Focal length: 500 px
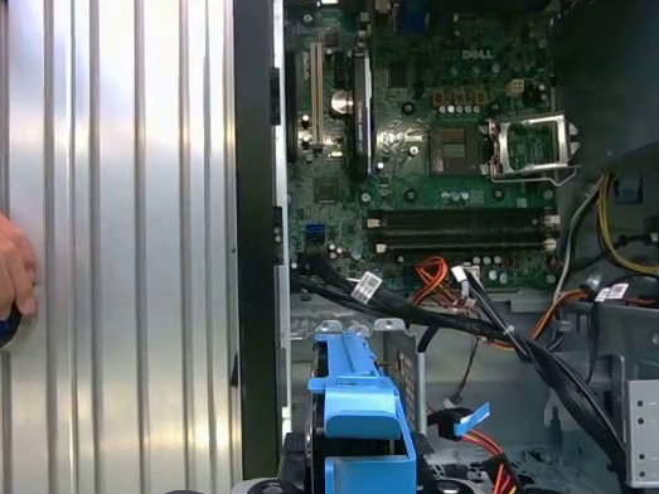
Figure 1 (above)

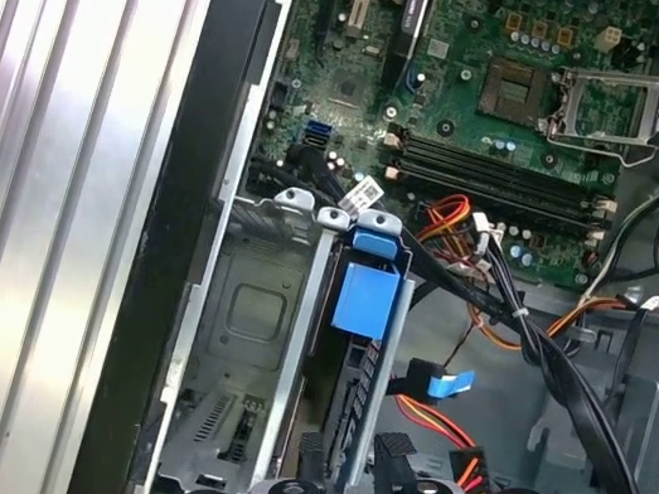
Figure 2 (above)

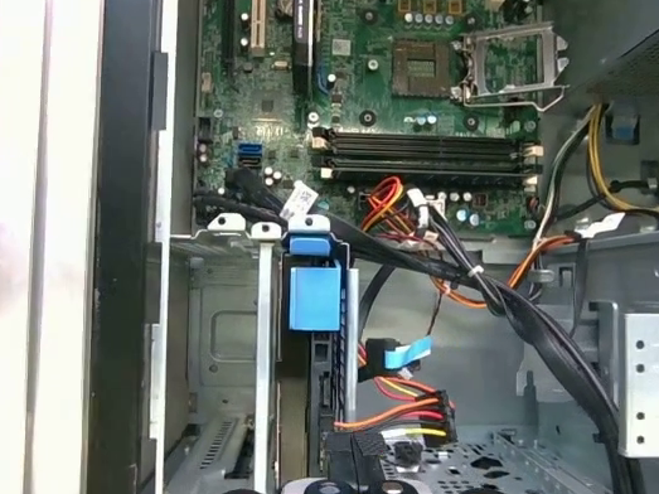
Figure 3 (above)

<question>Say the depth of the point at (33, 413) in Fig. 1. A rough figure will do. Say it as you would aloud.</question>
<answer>forty-two centimetres</answer>
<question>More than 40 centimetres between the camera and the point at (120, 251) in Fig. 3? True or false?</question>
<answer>false</answer>
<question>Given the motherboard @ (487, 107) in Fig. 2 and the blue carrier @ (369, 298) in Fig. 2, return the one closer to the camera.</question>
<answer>the blue carrier</answer>
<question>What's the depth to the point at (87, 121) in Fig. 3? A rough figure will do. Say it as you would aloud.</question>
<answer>thirty-six centimetres</answer>
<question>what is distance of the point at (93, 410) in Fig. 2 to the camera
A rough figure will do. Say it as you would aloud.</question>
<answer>seventeen centimetres</answer>
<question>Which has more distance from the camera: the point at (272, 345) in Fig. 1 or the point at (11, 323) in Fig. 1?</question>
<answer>the point at (11, 323) in Fig. 1</answer>
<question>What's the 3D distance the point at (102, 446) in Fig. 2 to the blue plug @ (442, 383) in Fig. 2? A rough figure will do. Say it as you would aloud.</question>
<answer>twelve centimetres</answer>
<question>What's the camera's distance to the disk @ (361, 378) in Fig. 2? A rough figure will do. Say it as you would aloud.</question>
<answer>twenty centimetres</answer>
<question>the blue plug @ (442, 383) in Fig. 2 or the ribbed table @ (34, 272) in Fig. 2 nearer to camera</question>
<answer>the blue plug</answer>
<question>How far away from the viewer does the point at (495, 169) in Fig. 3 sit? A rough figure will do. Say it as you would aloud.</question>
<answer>thirty-five centimetres</answer>
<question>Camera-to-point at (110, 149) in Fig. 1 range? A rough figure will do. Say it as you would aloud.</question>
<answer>forty-four centimetres</answer>
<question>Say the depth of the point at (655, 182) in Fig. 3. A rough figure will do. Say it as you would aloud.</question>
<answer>thirty-eight centimetres</answer>
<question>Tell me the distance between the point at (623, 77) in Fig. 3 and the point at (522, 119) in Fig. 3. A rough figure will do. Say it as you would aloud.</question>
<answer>seven centimetres</answer>
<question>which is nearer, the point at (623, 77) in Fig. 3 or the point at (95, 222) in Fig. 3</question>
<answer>the point at (95, 222) in Fig. 3</answer>
